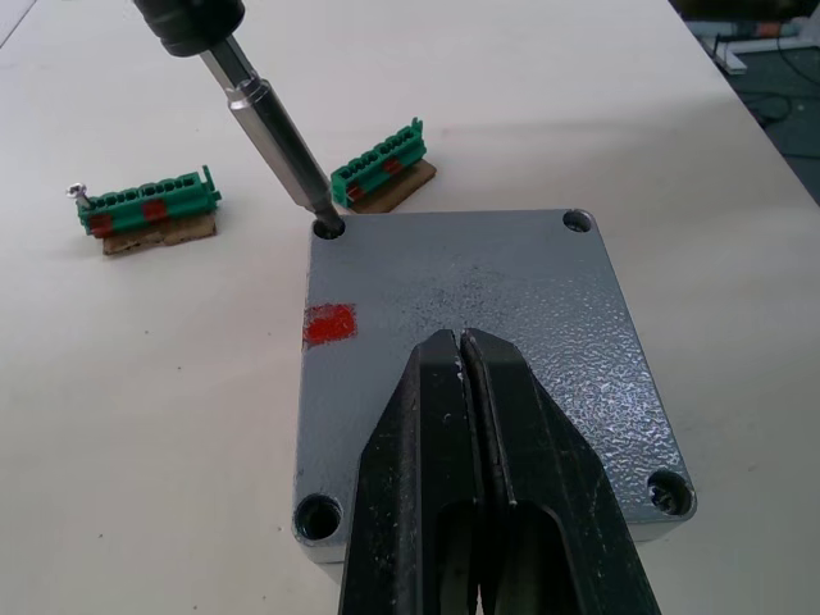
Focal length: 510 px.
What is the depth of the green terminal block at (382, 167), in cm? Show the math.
Real size ≈ 1.3 cm
Edge pixels: (371, 150), (390, 179)
Size in pixels = √((390 - 371)² + (179 - 150)²) = 35 px
Depth = focal length × real size / size in pixels = 510 × 1.3 / 35 = 18.9 cm
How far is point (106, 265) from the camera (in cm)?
17.9
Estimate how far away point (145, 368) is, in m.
0.15
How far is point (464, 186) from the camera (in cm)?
20.7
